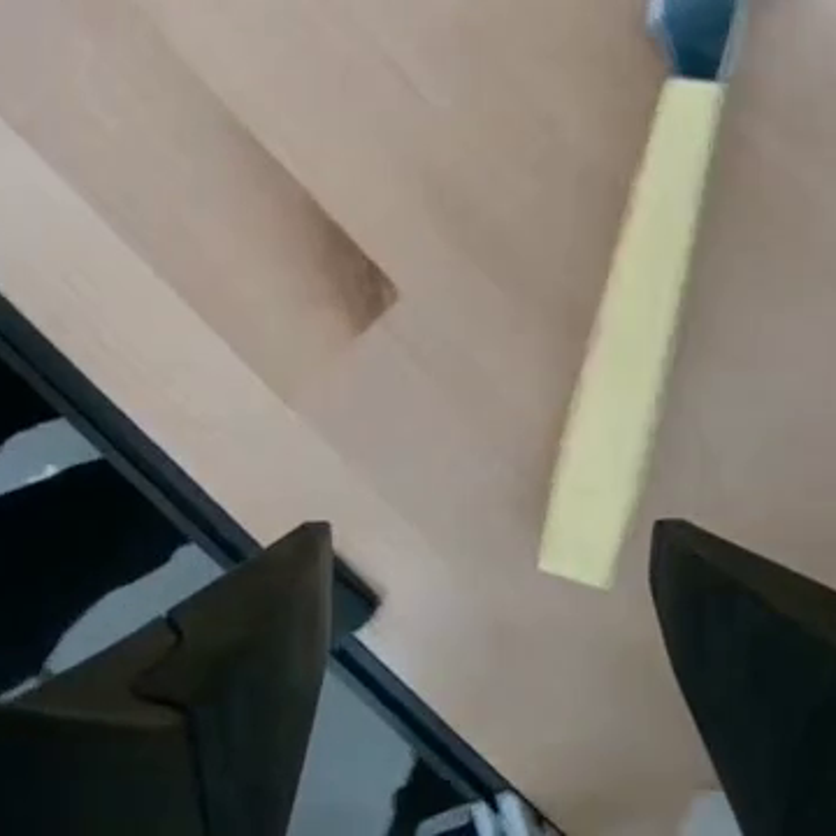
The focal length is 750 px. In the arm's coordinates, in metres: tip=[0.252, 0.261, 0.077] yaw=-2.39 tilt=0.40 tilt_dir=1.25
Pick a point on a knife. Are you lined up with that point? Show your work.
Knife: at (628, 384)
Where the gripper would land: (575, 351)
Offset right in the image ≈ 0.012 m
Offset up in the image ≈ -0.002 m
Image right, in the arm's axes = (cos(yaw), sin(yaw)) = (cos(-2.39), sin(-2.39)) = (-0.731, -0.683)
Image up, in the arm's axes = (-sin(yaw), cos(yaw)) = (0.683, -0.731)
Move = offset right × image right + offset up × image up = 0.012 × (-0.731, -0.683) + (-0.002) × (0.683, -0.731) = (-0.010, -0.007) m
New position = tip + move = (0.252, 0.261) + (-0.010, -0.007) = (0.242, 0.254) m
Distance to move = √((-0.010)² + (-0.007)²) = 0.012 m
Lined up (within 0.02 m)? 0.012 < 0.02, so yes
